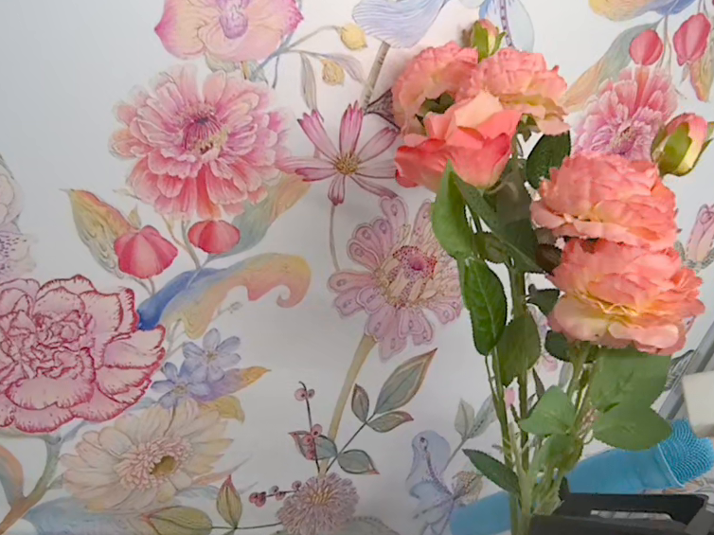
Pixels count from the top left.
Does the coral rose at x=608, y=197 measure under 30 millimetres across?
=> No.
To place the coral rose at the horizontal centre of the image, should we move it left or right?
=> Left.
